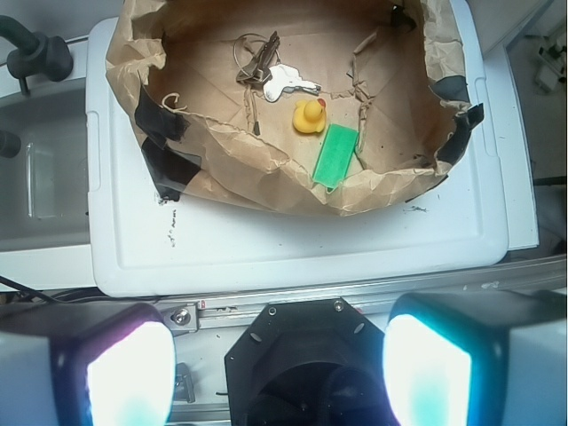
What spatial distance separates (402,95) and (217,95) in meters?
0.180

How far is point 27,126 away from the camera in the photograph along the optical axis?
12.36 inches

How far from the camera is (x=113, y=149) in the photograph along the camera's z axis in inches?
11.34

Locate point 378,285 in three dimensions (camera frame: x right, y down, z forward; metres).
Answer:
(0.103, 0.064, 0.275)

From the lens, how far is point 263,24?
11.19 inches

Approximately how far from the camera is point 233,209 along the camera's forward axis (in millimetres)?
281

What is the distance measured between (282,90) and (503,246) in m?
0.264

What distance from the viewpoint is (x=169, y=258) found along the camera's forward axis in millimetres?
281

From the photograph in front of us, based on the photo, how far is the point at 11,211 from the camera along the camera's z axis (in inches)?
12.18

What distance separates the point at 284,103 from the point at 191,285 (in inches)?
7.80

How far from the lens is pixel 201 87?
28.6cm

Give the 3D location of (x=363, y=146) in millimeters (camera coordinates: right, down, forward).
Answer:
(89, -67, 277)

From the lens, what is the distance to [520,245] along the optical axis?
0.271m

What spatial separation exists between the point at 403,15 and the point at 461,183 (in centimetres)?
16.8

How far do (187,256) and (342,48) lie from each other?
10.03 inches

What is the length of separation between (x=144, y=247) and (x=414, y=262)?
26.0 centimetres

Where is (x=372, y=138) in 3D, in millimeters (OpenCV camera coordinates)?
(98, -75, 278)

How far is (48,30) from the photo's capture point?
29.6 centimetres
